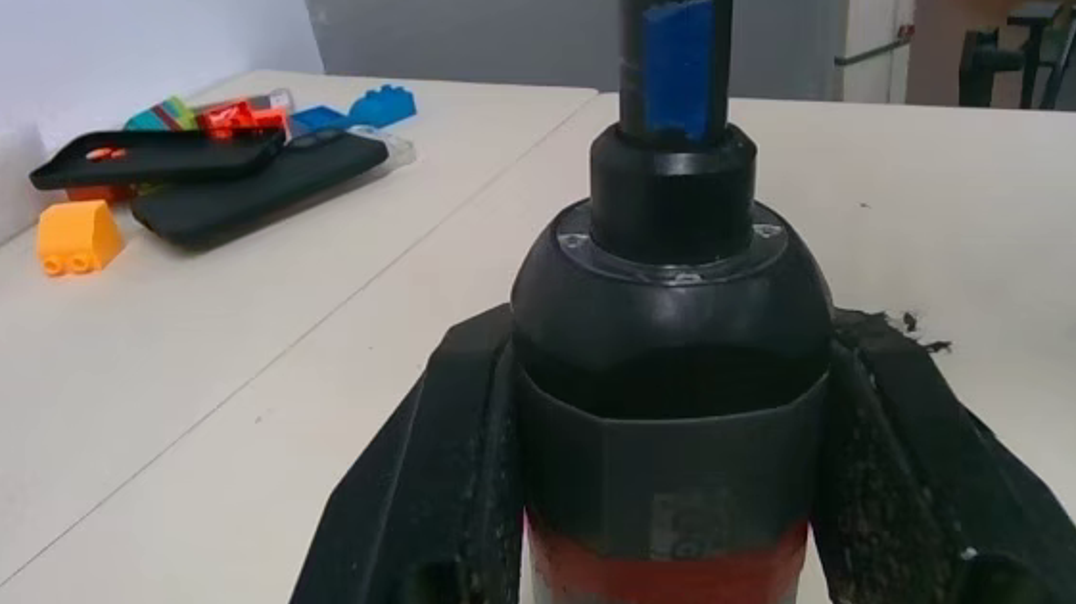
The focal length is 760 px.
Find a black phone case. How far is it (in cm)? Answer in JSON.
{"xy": [190, 215], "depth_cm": 45.3}
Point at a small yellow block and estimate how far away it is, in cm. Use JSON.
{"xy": [79, 234], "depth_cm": 43.4}
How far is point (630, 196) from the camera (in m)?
0.071
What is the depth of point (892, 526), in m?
0.065
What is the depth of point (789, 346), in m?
0.070
